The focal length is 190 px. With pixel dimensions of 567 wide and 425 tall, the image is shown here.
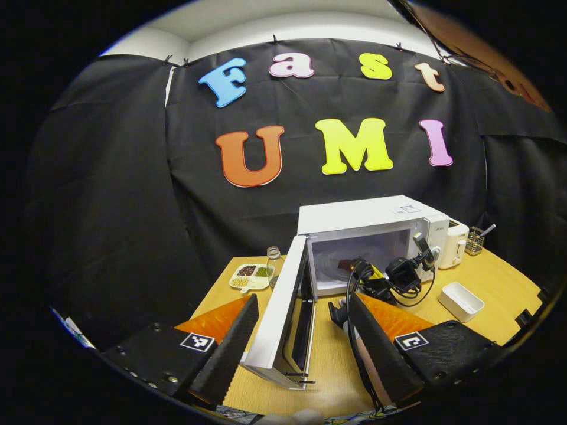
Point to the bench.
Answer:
(498,277)

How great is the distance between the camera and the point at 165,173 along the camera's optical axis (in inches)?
27.95

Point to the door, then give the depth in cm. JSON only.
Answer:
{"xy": [279, 319], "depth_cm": 17.1}

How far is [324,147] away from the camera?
764 mm

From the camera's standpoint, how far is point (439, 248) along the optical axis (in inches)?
14.10

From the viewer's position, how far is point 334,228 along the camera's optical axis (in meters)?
0.40

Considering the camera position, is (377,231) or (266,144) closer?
(377,231)

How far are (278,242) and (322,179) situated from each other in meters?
0.37

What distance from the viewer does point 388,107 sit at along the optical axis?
27.12 inches

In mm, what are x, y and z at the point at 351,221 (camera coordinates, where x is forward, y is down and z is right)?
(423, 24, 160)

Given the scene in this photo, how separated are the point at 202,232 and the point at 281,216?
38.5cm

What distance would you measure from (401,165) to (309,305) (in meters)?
0.78

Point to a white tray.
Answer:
(460, 300)

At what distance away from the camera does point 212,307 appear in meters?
0.47

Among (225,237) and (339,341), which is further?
(225,237)

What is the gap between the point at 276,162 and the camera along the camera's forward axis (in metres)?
0.78

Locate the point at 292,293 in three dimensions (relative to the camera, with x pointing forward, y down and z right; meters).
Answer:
(0.218, 0.116, 0.009)

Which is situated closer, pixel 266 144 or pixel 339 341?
pixel 339 341

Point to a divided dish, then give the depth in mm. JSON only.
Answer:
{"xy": [251, 276], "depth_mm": 608}

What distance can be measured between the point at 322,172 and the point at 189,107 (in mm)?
752

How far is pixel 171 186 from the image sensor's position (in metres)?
0.74
